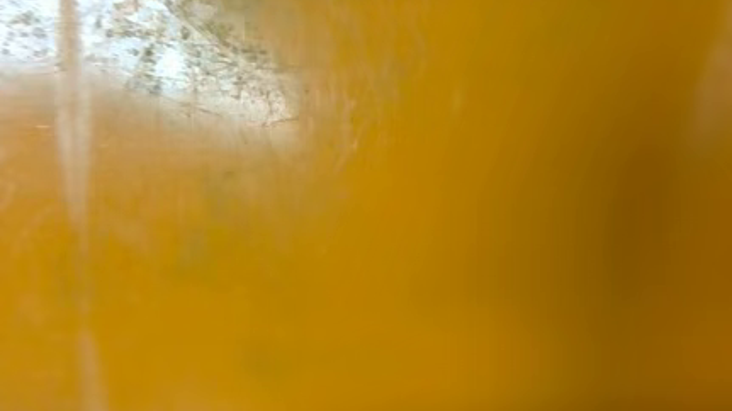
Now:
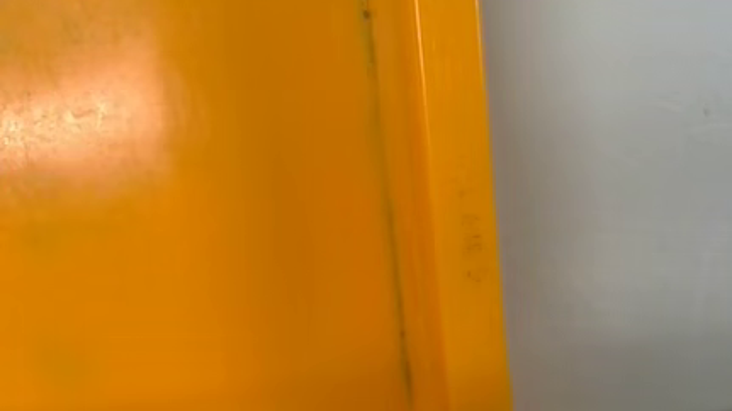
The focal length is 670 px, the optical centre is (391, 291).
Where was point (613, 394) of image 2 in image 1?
out of view
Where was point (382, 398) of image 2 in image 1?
out of view
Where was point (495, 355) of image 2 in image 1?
out of view
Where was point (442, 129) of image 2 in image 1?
out of view
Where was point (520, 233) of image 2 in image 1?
out of view
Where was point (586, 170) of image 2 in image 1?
out of view
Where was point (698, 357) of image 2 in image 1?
out of view
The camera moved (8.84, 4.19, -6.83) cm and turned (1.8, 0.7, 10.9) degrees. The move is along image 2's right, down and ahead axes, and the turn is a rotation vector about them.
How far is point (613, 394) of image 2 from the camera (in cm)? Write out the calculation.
In image 1: out of view, so can't triangulate
Depth by eye ≈ 25.1 cm
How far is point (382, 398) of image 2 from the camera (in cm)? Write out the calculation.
In image 1: out of view, so can't triangulate
Depth by eye ≈ 24.1 cm
